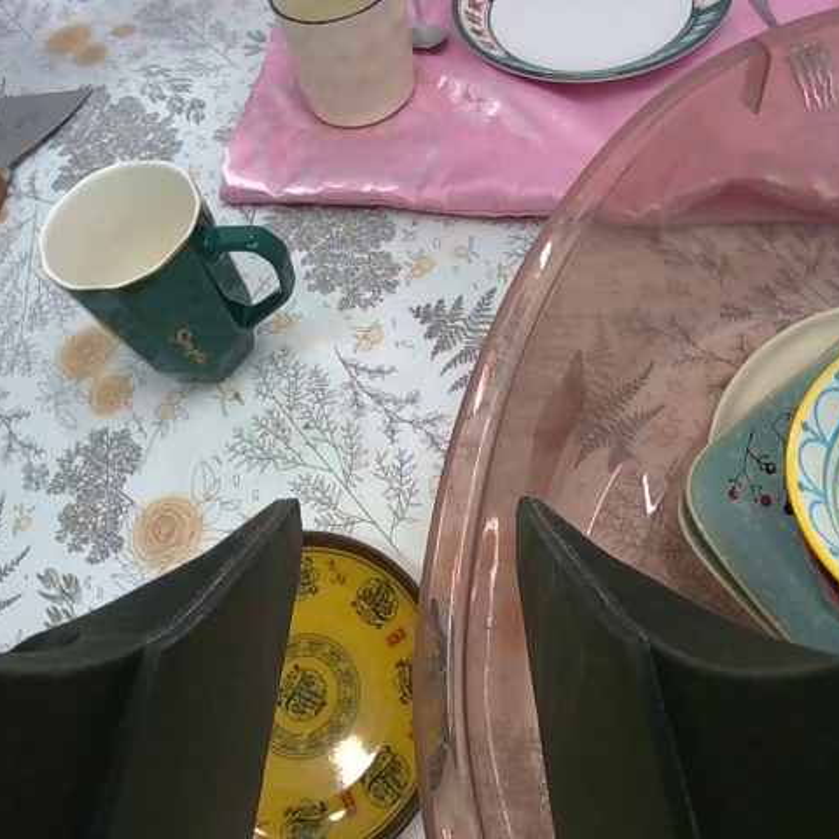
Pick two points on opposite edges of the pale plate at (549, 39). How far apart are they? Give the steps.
Real size: about 16.2 cm
Edge pixels: (465, 41), (703, 41)
Apparent size = 703 - 465 = 238 px
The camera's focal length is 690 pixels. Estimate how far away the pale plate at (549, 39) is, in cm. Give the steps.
Distance = focal length * real size / apparent size = 690 * 16.2 / 238 = 47.0 cm
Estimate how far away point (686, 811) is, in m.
0.062
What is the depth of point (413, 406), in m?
0.390
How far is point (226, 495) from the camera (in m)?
0.384
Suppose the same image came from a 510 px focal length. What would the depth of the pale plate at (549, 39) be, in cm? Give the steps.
Distance = focal length * real size / apparent size = 510 * 16.2 / 238 = 34.7 cm
